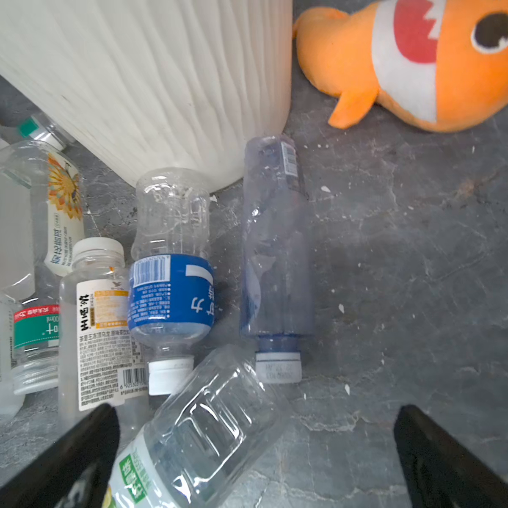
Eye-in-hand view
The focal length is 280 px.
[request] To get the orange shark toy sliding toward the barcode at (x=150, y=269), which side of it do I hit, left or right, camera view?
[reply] Right
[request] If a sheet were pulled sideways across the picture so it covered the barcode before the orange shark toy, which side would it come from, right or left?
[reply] Left
